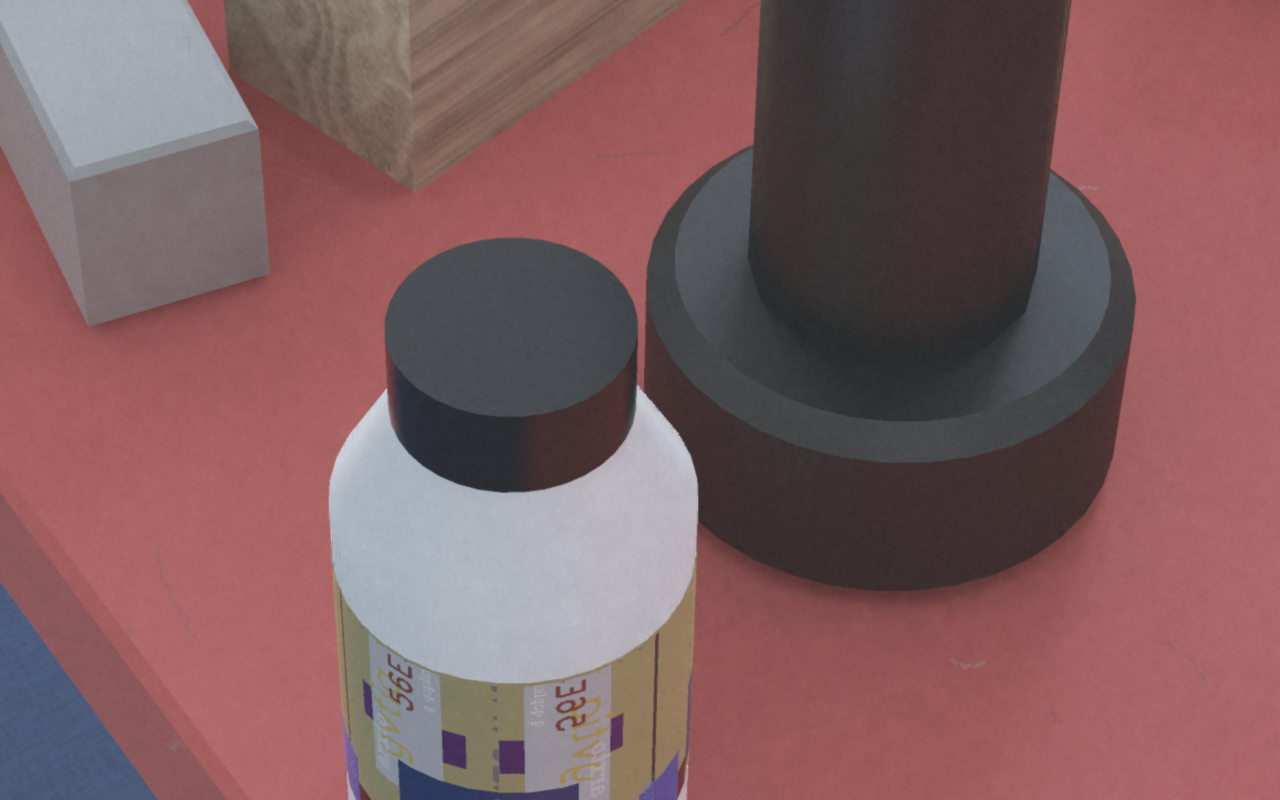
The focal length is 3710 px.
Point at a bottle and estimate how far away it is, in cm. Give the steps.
Location: (514, 544)
Endpoints: (330, 518), (696, 518)
Apparent size = 696 - 330 = 366 px
Real size ≈ 4.5 cm
Depth = focal length * real size / apparent size = 3710 * 4.5 / 366 = 45.6 cm
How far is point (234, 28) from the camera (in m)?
0.60
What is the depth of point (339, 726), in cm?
51.7
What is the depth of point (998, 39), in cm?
47.8
